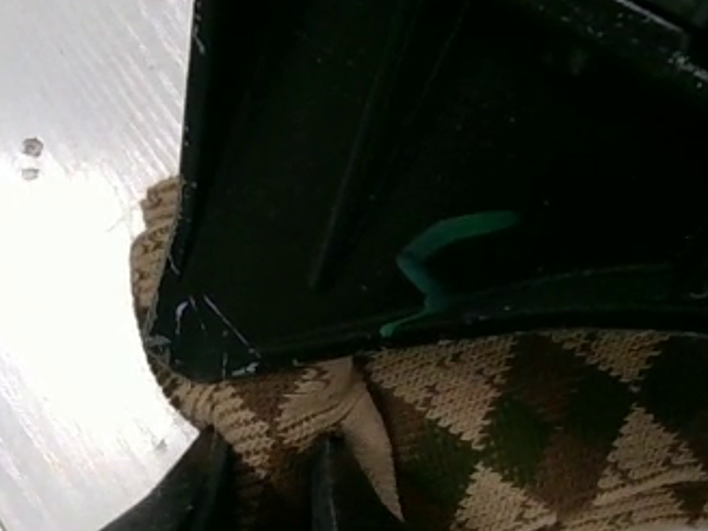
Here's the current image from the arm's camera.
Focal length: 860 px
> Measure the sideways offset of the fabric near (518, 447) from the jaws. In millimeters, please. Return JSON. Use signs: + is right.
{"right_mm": 42}
